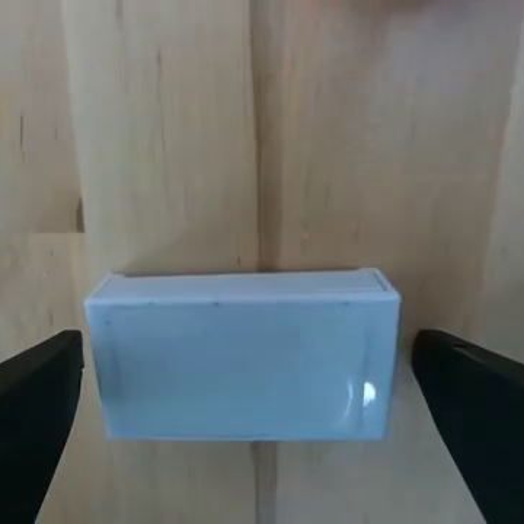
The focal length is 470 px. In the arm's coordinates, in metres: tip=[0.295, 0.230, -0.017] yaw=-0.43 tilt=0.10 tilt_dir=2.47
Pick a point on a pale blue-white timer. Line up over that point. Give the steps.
Pale blue-white timer: pixel (243, 354)
Going straight down, the gripper lands at: (254, 348)
Gap right in the image: about -0.002 m
Gap up in the image: about 0.008 m
Image right, in the arm's axes = (cos(yaw), sin(yaw)) = (cos(-0.43), sin(-0.43)) = (0.909, -0.417)
Image up, in the arm's axes = (-sin(yaw), cos(yaw)) = (0.417, 0.909)
Move = gap right * image right + gap up * image up = -0.002 * (0.909, -0.417) + 0.008 * (0.417, 0.909) = (0.002, 0.008) m
Target = tip + move = (0.295, 0.230) + (0.002, 0.008) = (0.297, 0.238) m
Distance to move = sqrt(0.002^2 + 0.008^2) = 0.008 m
Lined up before moving (within 0.02 m)? 0.008 < 0.02, so yes
